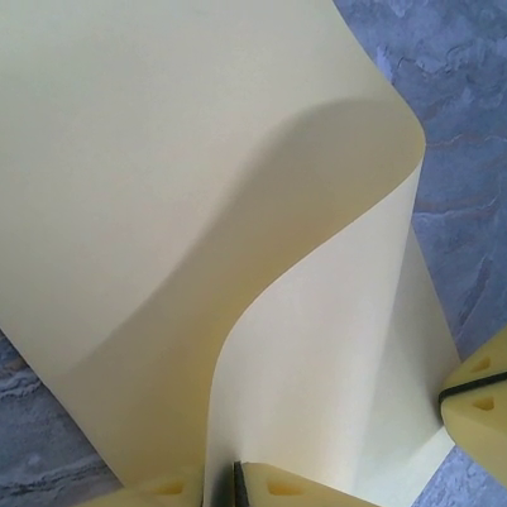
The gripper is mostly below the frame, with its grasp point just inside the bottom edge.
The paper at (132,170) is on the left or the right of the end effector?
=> left
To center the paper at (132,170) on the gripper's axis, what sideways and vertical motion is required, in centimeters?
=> 1.6 cm to the left and 5.6 cm up
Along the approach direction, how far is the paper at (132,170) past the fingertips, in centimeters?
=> 1.7 cm
